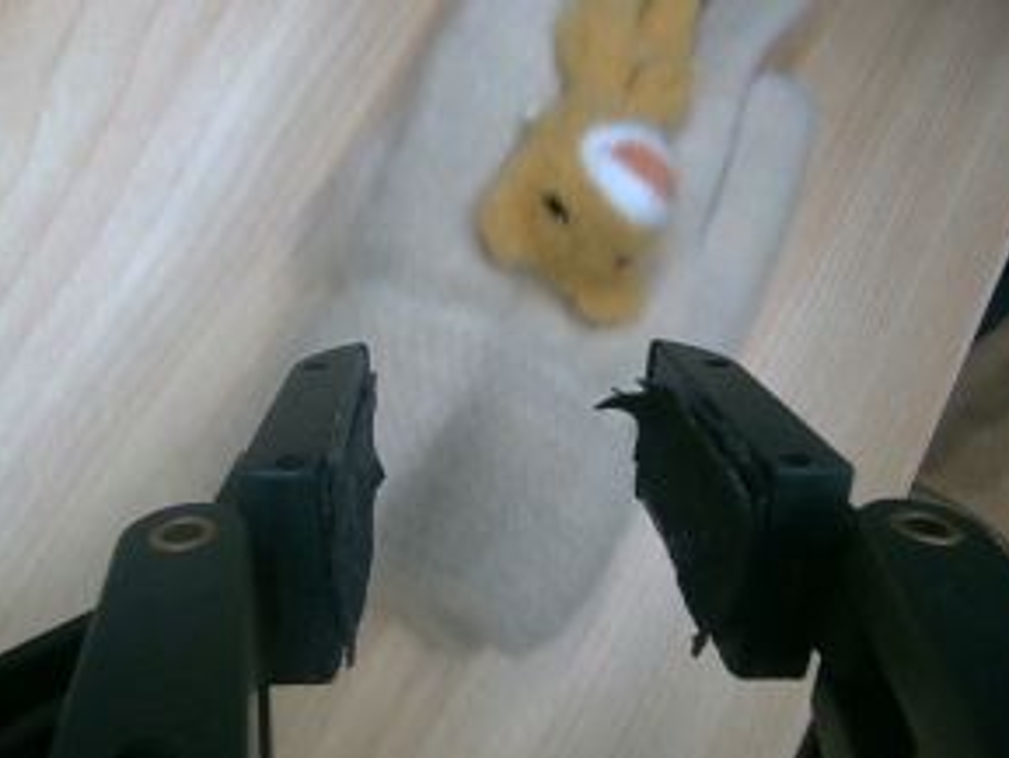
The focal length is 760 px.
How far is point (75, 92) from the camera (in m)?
0.181
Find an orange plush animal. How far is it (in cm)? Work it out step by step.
Position in the image: (577, 200)
Edge pixels: (531, 127), (671, 169)
Size in pixels = sqrt((671 - 531)**2 + (169 - 127)**2) = 146 px
Actual size ~ 2.8 cm
Depth = focal length * actual size / size in pixels = 760 * 2.8 / 146 = 14.6 cm
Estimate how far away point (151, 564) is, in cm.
7.0
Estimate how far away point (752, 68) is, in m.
0.207
